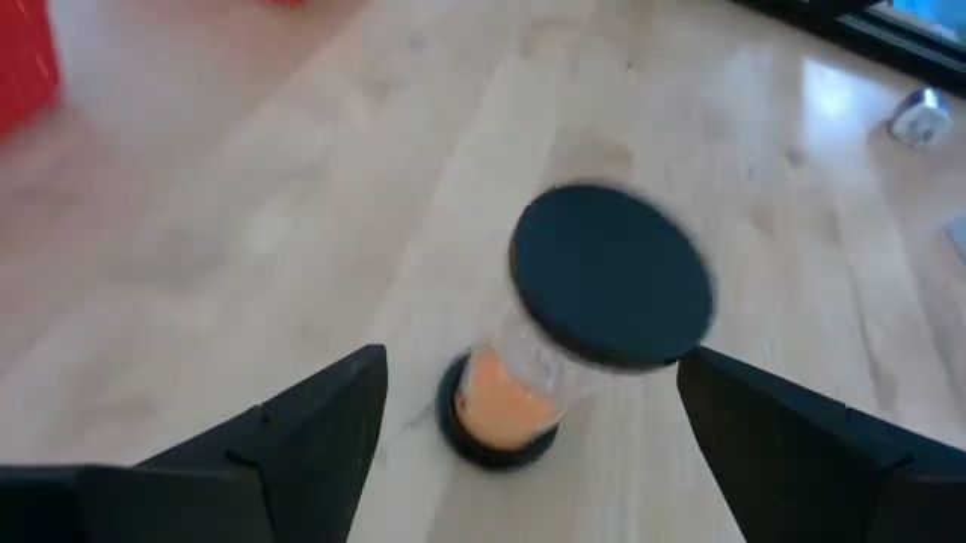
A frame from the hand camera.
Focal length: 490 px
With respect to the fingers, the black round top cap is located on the right.
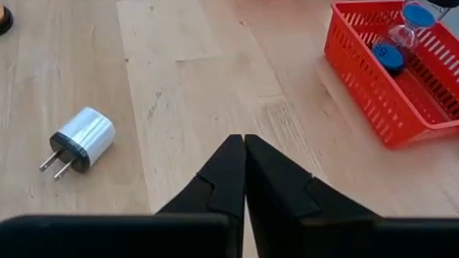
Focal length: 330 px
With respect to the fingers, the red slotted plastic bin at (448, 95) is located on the right.
